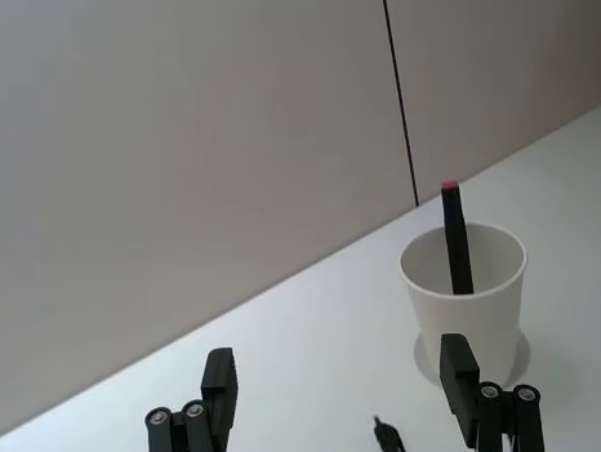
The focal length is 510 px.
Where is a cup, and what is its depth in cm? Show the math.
Pixel: (485, 314)
Edge pixels: (409, 295), (519, 306)
Size in pixels = √((519 − 409)² + (306 − 295)²) = 111 px
True size ≈ 7.6 cm
Distance from the camera = focal length × true size ÷ size in pixels = 510 × 7.6 ÷ 111 = 34.9 cm
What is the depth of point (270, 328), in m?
0.51
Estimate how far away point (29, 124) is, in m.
0.40
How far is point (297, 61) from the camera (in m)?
0.51
